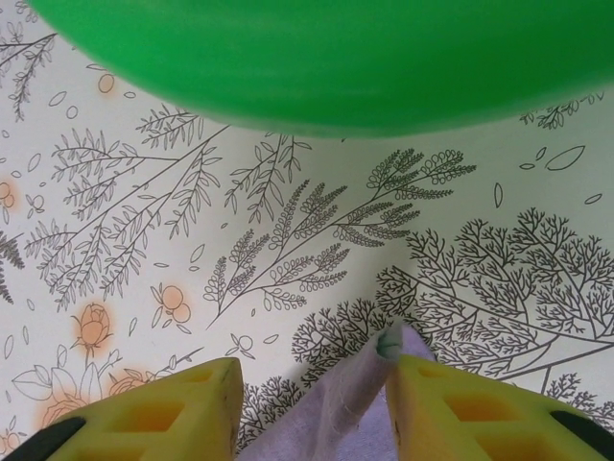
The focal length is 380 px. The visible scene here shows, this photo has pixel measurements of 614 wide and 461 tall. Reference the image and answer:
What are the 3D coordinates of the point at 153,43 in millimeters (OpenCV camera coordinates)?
(-17, -20, 40)

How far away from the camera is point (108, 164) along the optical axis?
0.162 m

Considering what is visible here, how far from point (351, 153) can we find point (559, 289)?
0.077 meters

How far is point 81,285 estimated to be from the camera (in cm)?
16.7

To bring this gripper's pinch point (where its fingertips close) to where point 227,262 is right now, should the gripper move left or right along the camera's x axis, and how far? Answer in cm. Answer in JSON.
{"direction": "left", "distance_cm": 3.3}

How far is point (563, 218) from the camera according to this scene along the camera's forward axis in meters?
0.111

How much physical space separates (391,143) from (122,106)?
0.380ft

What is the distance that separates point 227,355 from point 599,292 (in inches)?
4.96

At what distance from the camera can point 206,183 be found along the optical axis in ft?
0.483

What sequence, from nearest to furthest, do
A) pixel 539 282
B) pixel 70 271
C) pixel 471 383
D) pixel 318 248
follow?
pixel 471 383 < pixel 539 282 < pixel 318 248 < pixel 70 271

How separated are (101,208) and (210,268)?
60 mm

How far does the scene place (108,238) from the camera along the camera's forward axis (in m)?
0.162

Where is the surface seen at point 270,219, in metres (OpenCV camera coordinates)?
(-0.015, -0.004, 0.139)

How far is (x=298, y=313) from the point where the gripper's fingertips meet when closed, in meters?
0.044

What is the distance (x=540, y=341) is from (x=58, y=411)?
0.203 m

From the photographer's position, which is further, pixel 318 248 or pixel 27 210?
pixel 27 210

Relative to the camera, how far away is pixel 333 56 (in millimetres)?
37

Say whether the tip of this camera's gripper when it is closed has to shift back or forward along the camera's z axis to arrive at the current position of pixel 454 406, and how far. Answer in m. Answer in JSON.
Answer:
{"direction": "back", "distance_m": 0.022}

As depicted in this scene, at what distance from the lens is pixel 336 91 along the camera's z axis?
0.123 ft

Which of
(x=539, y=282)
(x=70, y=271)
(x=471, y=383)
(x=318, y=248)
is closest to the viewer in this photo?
(x=471, y=383)

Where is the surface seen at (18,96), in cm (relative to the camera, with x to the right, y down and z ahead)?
(-14.0, -6.4, 17.8)

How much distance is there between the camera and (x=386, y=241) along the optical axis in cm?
12.6

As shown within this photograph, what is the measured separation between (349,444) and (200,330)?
0.228 feet

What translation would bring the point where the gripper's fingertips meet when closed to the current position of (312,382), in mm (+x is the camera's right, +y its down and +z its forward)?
(0, 19, 42)

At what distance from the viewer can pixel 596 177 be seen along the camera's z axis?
0.108 m

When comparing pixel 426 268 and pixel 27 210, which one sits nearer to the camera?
pixel 426 268

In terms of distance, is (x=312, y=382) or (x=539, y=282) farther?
(x=312, y=382)
